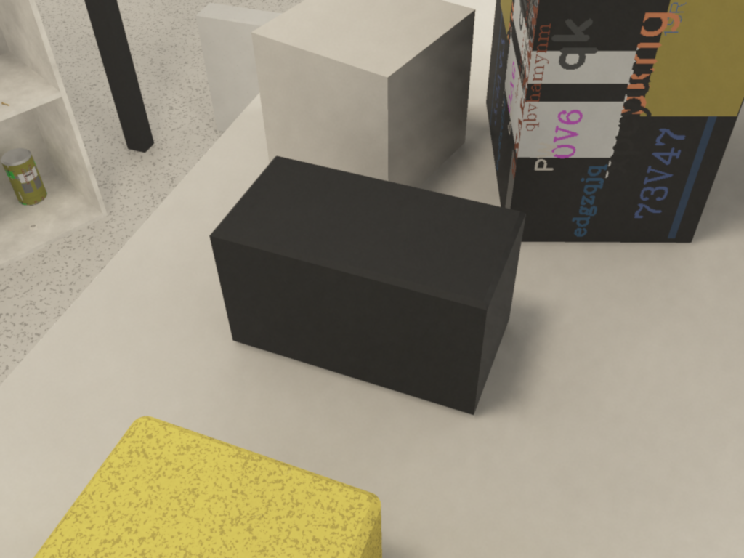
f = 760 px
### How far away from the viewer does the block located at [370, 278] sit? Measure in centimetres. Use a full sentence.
Seen from the camera, the block located at [370, 278] lies at a depth of 20.4cm.

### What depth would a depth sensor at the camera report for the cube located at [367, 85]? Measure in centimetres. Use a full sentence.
Measured from the camera, the cube located at [367, 85] is 26.2cm away.

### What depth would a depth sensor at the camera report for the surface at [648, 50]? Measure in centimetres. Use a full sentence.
Along the camera's viewing axis, the surface at [648, 50] is 22.9cm out.

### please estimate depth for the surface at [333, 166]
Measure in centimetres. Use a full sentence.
Looking through the camera, the surface at [333, 166] is about 29.8cm away.

